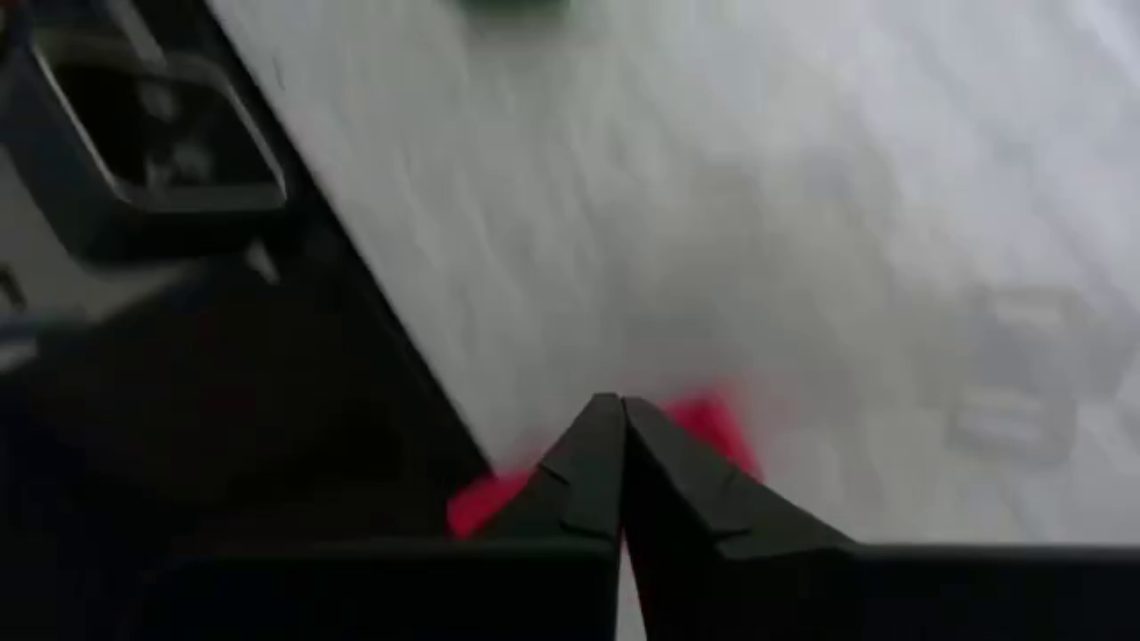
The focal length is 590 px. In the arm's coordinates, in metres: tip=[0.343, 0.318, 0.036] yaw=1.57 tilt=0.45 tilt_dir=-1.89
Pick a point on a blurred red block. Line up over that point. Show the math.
Blurred red block: pixel (724, 428)
Spot straight below the gripper: (673, 373)
Offset right in the image ~ 0.013 m
Offset up in the image ~ -0.011 m
Image right, in the arm's axes = (cos(yaw), sin(yaw)) = (cos(1.57), sin(1.57)) = (0.001, 1.000)
Image up, in the arm's axes = (-sin(yaw), cos(yaw)) = (-1.000, 0.001)
Move = offset right * image right + offset up * image up = 0.013 * (0.001, 1.000) + (-0.011) * (-1.000, 0.001) = (0.011, 0.013) m
New position = tip + move = (0.343, 0.318) + (0.011, 0.013) = (0.354, 0.331) m
Length of the move = sqrt(0.011**2 + 0.013**2) = 0.017 m
Lined up already (within 0.02 m)? 0.017 < 0.02, so yes
